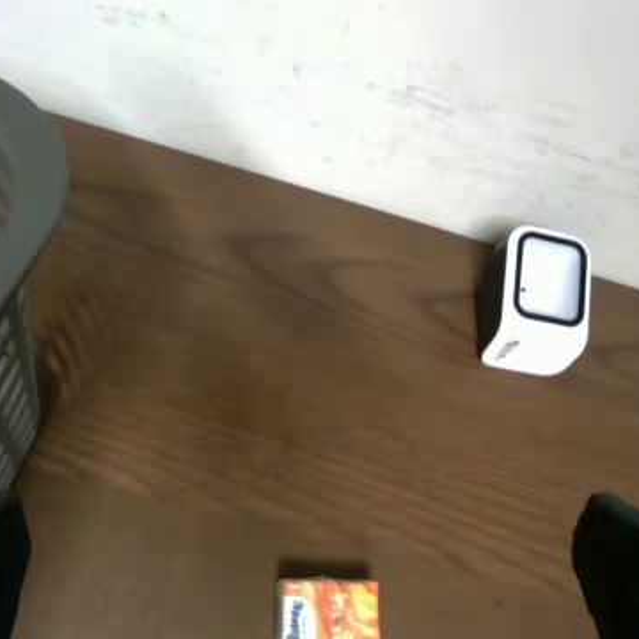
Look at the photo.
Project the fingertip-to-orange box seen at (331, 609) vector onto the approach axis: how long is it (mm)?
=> 202 mm.
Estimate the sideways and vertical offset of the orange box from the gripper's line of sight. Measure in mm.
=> Right 24 mm / down 287 mm.
